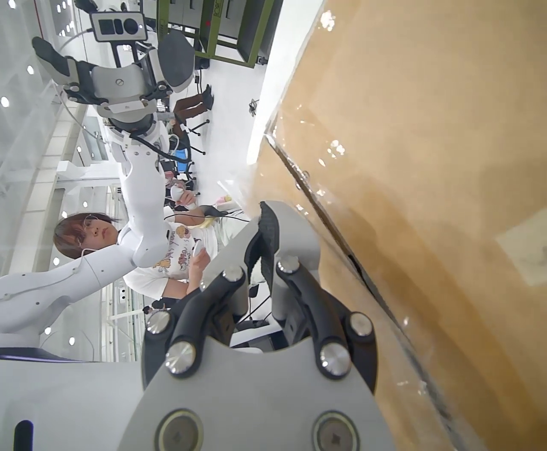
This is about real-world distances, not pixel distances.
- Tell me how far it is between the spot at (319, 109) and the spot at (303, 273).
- 10.3 centimetres
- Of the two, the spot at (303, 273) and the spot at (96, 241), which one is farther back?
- The spot at (96, 241)
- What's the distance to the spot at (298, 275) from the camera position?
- 7.9 centimetres
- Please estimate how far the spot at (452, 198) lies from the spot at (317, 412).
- 8.4 centimetres
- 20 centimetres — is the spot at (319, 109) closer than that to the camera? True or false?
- True
